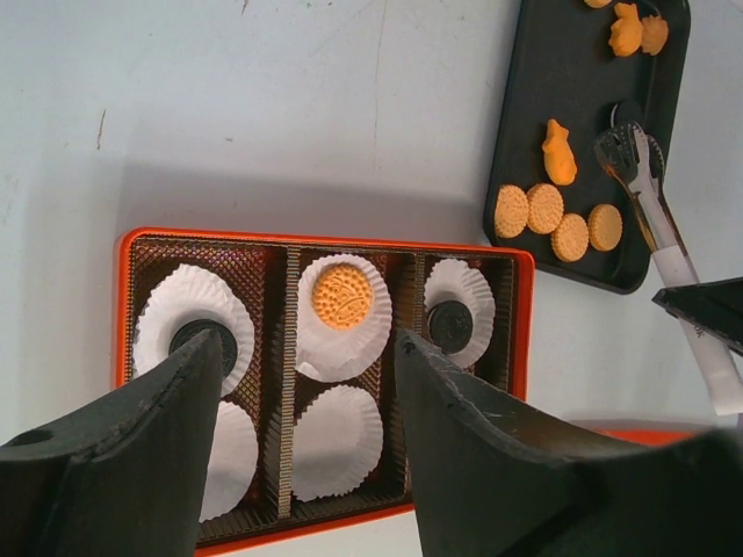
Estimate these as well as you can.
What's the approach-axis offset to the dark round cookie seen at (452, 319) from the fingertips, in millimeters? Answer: ~165mm
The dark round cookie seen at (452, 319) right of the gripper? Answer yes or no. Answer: yes
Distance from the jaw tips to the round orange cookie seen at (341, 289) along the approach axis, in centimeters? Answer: ~15.5cm
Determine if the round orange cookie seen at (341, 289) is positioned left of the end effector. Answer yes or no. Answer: no
